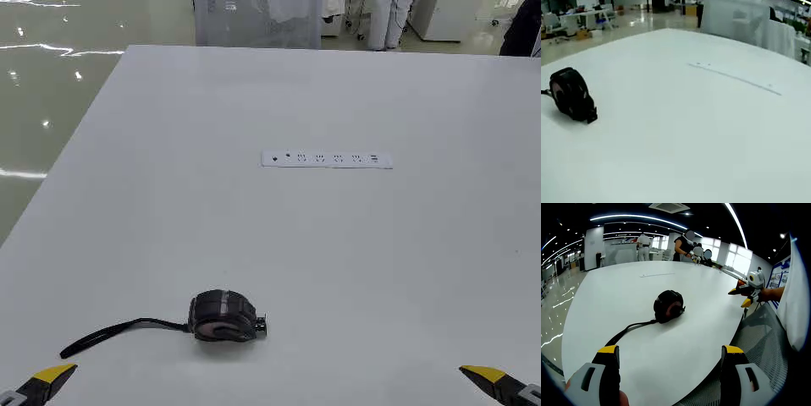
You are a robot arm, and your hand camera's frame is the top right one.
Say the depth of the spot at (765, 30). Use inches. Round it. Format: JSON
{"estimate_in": 42}

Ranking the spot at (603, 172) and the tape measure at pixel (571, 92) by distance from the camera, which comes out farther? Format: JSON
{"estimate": "tape measure at pixel (571, 92)"}

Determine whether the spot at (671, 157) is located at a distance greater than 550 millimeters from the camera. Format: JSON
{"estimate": false}

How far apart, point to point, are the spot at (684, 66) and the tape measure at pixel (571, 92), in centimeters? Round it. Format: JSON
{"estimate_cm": 33}

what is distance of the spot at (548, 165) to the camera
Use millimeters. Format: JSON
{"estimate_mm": 206}

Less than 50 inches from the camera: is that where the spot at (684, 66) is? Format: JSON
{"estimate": true}

